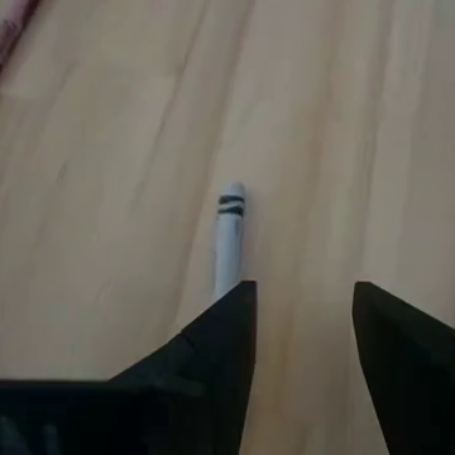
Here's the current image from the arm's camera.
How far do the arm's fingertips sit from the grey crayon near <229, 240>? Report lengths in centimeters. Answer: Around 4.2 cm, I'd say.
